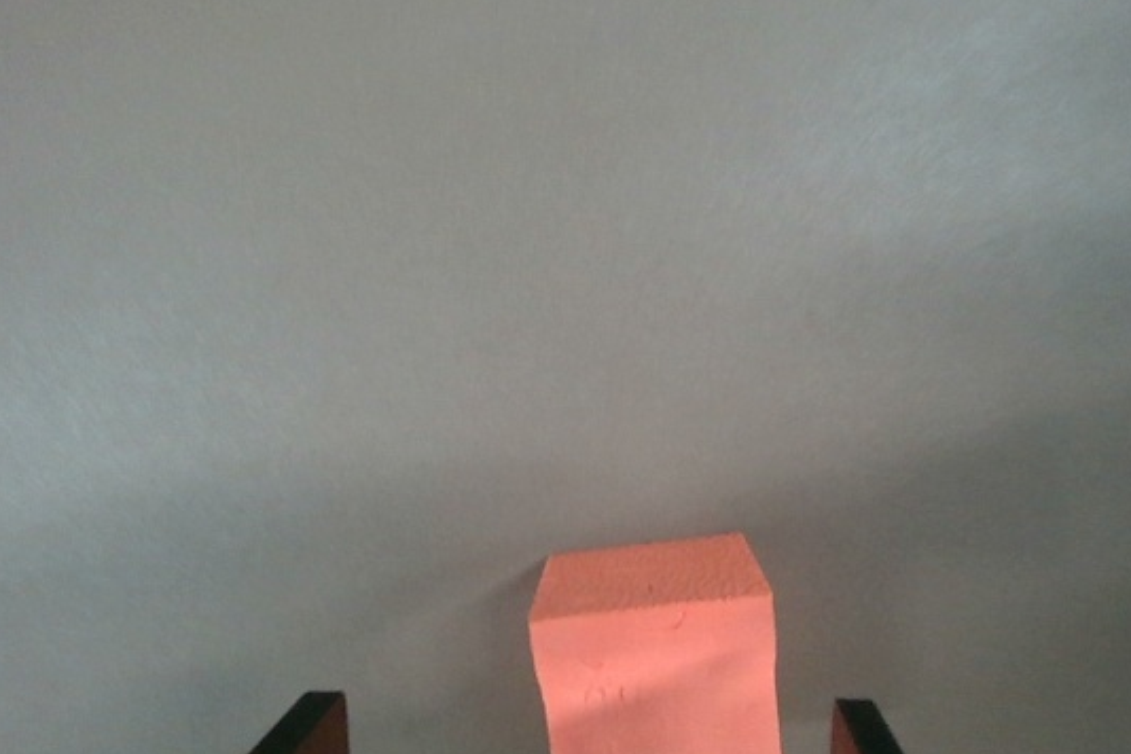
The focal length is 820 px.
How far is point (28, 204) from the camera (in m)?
0.233
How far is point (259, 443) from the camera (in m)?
0.242
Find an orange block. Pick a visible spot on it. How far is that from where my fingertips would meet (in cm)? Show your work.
Where the fingertips would meet: at (590, 745), depth ≈ 16.4 cm
Orange block: at (657, 691), depth ≈ 19.5 cm
Forward = object depth − fingertip depth = 19.5 − 16.4 = 3.1 cm
Right of the fingertips ≈ 1.4 cm
Down from the fingertips ≈ -0.1 cm
Straight-line distance = √(forward² + right² + down²) = √(3.1² + 1.4² + (-0.1)²) = 3.4 cm
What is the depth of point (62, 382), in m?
0.239
